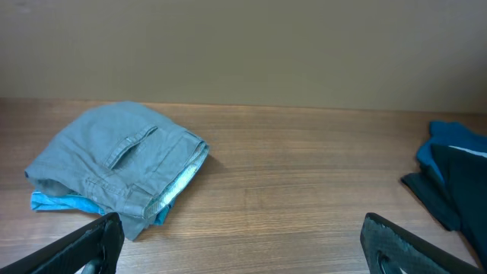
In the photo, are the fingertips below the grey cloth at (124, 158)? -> yes
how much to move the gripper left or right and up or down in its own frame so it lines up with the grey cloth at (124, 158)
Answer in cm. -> 23.0 left and 17.2 down
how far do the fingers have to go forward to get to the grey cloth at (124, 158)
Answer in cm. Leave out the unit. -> 33.5
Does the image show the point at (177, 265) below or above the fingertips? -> below
